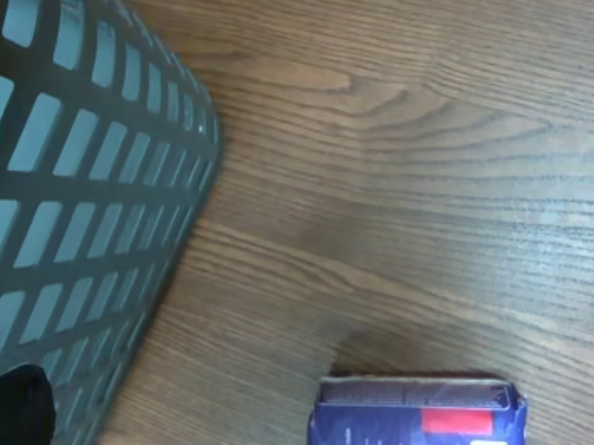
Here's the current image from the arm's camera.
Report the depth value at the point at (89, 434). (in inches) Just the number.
14.5
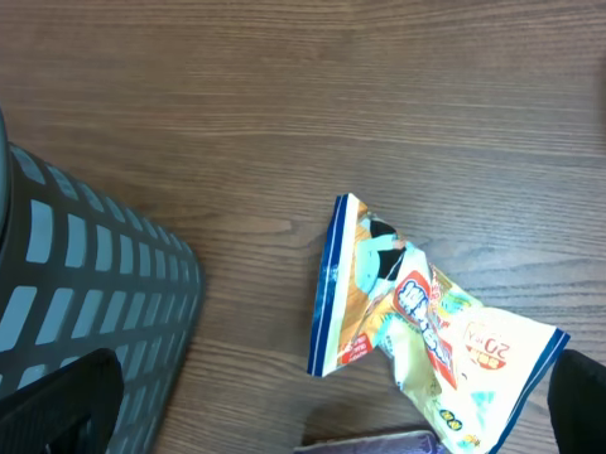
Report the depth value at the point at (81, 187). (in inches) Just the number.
8.9
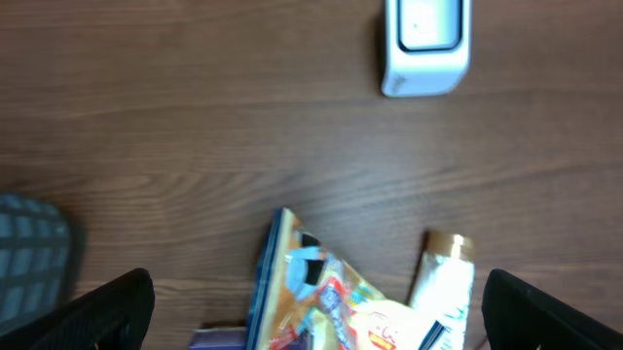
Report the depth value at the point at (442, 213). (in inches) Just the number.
14.7
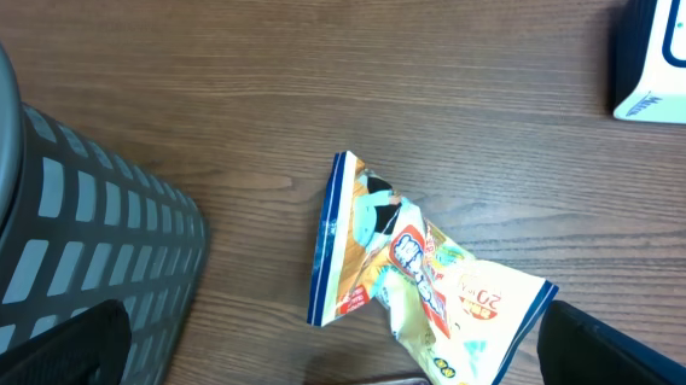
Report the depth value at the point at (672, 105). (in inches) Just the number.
12.9
